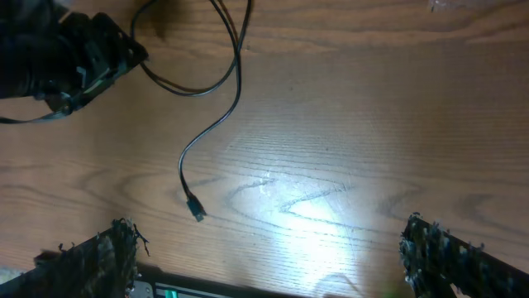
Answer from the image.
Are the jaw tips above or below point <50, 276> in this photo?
In the photo, the jaw tips are above point <50, 276>.

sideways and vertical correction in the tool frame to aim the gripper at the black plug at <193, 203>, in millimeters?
It's 115 millimeters left and 196 millimeters down.

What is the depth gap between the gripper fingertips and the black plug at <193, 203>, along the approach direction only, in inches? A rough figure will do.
About 12 inches, forward only.

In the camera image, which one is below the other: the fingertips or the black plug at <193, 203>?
The fingertips appear below the black plug at <193, 203> in the camera image.

